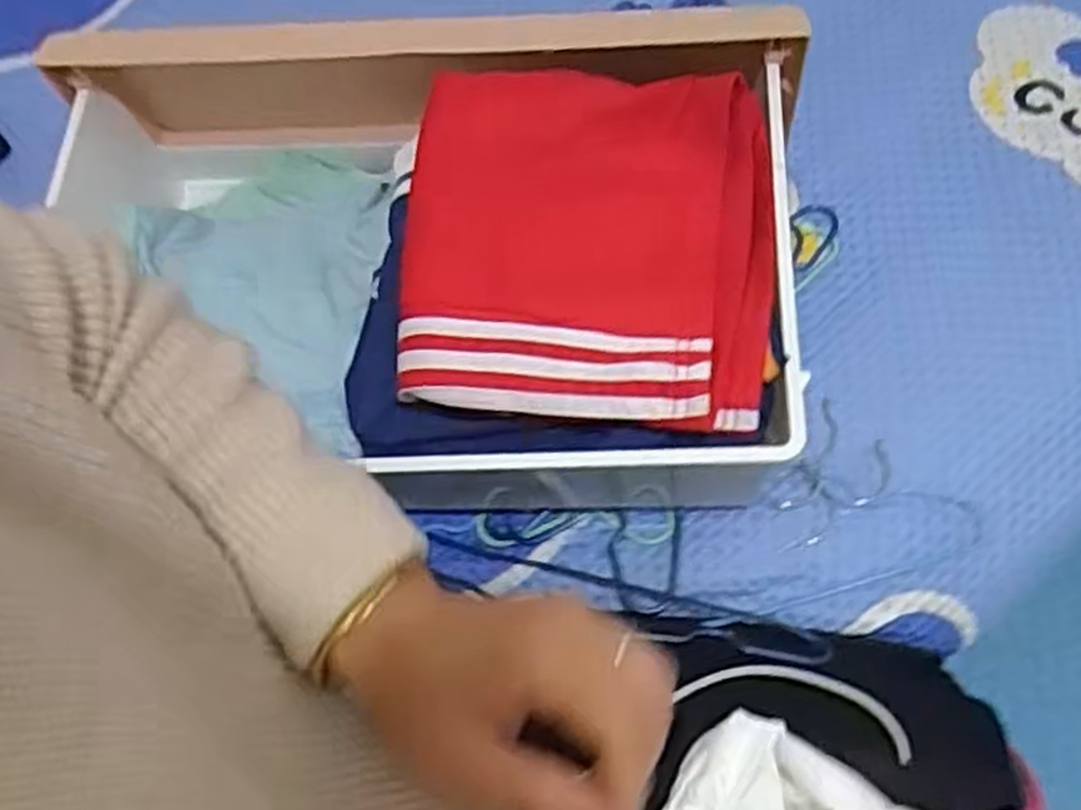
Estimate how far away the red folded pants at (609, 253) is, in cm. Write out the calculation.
Endpoints: (399, 255), (775, 255)
Physical size ~ 20.4 cm
Size in pixels = 775 - 399 = 376 px
Focal length ~ 940 px
Distance = focal length * physical size / size in pixels = 940 * 20.4 / 376 = 51.0 cm
